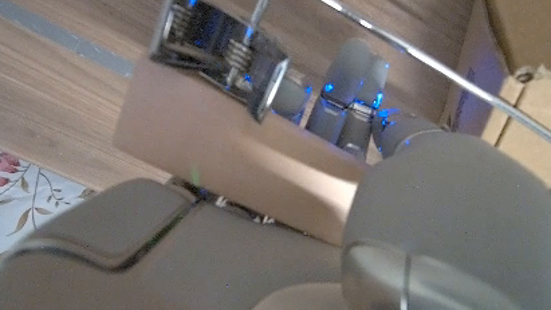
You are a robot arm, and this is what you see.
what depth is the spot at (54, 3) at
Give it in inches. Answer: 8.3 in.
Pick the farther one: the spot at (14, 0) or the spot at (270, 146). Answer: The spot at (14, 0).
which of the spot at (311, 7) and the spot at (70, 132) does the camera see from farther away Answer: The spot at (70, 132).
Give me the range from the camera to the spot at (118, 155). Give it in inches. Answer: 13.4 in.
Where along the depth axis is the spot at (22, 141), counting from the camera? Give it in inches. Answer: 15.0 in.
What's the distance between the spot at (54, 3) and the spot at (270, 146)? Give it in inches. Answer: 8.2 in.
